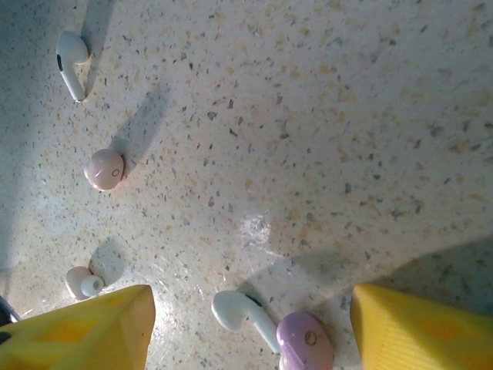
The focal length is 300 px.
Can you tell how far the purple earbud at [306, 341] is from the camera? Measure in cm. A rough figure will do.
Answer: approx. 10 cm
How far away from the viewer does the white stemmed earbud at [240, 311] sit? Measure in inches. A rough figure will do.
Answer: approx. 5 in
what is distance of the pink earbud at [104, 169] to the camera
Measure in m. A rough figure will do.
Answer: approx. 0.14 m
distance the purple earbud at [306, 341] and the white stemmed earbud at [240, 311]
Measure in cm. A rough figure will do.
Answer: approx. 3 cm
